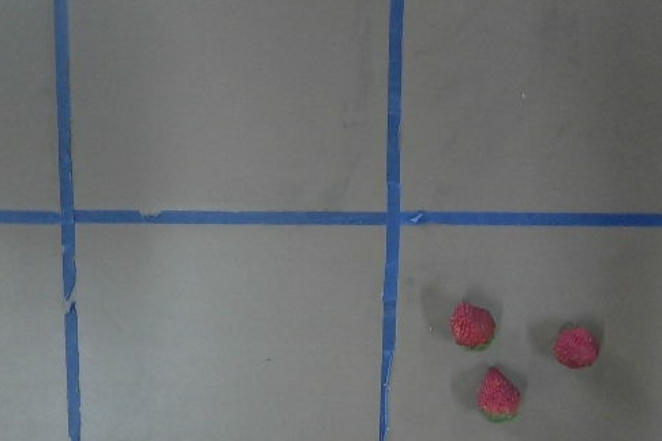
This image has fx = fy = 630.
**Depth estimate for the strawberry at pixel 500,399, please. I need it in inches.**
Looks like 18.4 inches.

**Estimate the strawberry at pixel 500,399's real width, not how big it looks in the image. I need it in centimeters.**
3.2 centimeters wide.

